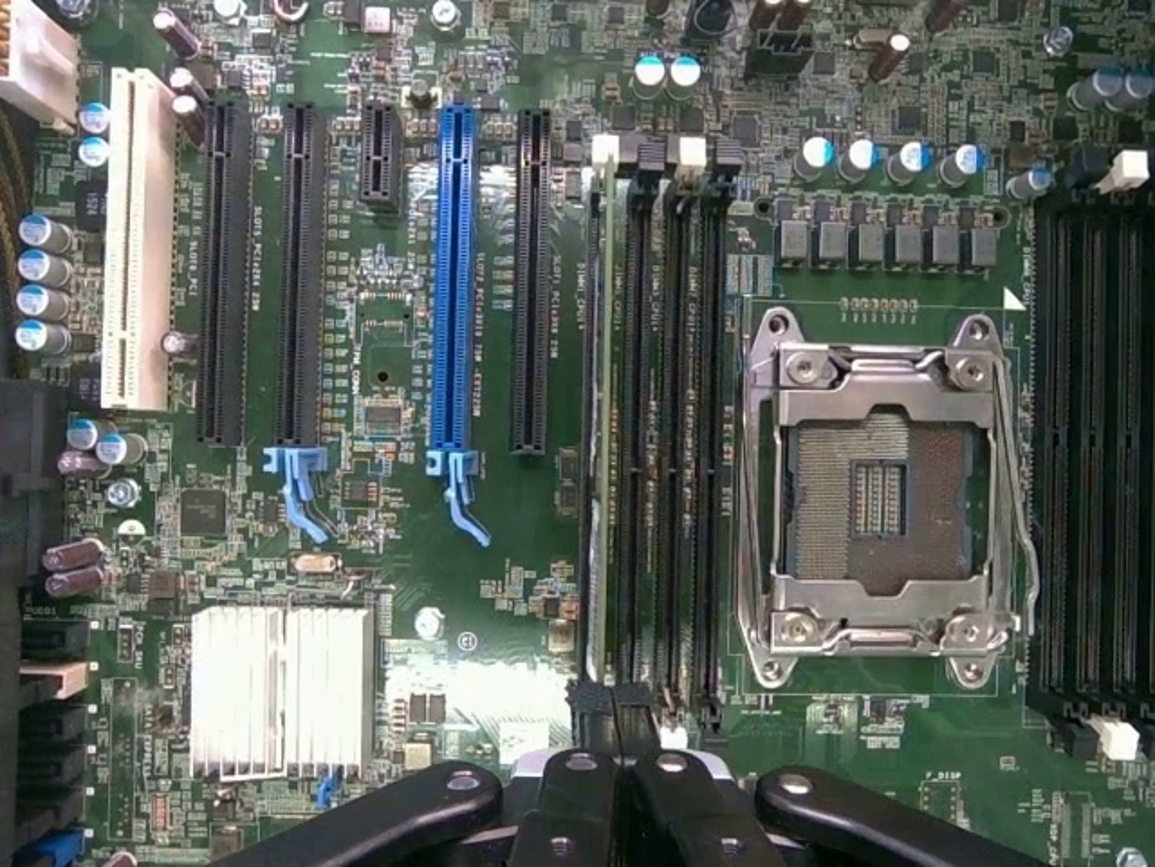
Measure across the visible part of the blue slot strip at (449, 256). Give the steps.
Physical size ≈ 11.0 cm
Opposite edges: (444, 107), (459, 528)
Size in pixels = √((459 - 444)² + (528 - 107)²) = 421 px
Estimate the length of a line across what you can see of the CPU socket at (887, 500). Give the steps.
Physical size ≈ 8.4 cm
Opposite edges: (887, 347), (887, 654)
Size in pixels = 654 - 347 = 307 px
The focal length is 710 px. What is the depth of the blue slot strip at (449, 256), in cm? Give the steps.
Distance from the camera = focal length × physical size / size in pixels = 710 × 11.0 / 421 = 18.6 cm
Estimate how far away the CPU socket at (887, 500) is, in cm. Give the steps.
Distance from the camera = focal length × physical size / size in pixels = 710 × 8.4 / 307 = 19.4 cm
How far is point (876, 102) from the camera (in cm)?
19.8
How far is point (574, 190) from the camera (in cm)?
19.5
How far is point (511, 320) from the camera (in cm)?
19.5
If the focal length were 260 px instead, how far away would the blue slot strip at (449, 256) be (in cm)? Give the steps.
Distance from the camera = focal length × physical size / size in pixels = 260 × 11.0 / 421 = 6.8 cm
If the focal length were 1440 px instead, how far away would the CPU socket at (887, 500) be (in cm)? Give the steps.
Distance from the camera = focal length × physical size / size in pixels = 1440 × 8.4 / 307 = 39.4 cm
